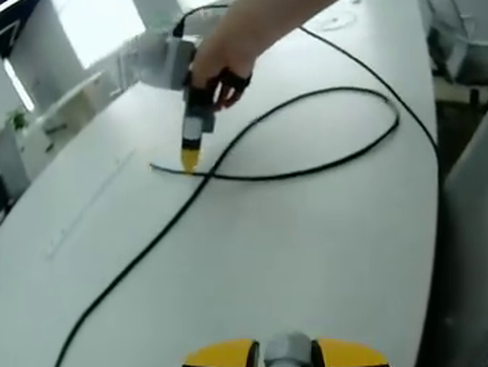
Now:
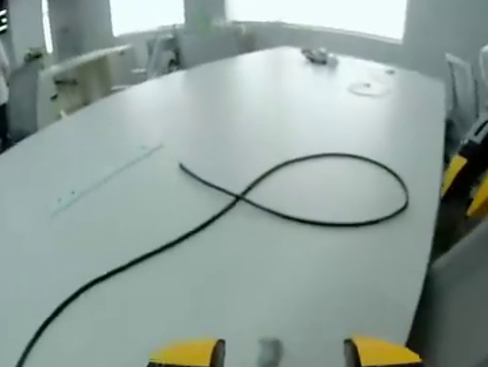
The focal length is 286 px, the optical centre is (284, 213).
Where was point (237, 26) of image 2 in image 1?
[196, 14]
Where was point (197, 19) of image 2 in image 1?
[156, 22]
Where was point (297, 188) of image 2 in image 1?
[270, 144]
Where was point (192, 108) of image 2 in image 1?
[161, 104]
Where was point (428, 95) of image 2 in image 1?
[399, 9]
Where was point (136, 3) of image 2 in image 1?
[94, 29]
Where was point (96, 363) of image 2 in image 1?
out of view
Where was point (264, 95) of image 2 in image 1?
hidden
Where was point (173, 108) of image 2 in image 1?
[144, 111]
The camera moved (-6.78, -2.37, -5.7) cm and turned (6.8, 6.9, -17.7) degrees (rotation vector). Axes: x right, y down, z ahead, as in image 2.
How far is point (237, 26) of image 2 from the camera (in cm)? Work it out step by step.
In image 1: (196, 14)
Lens distortion: too large to triangulate
Depth ≈ 225.6 cm
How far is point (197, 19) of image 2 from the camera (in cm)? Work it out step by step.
In image 1: (156, 22)
Lens distortion: too large to triangulate
Depth ≈ 243.2 cm
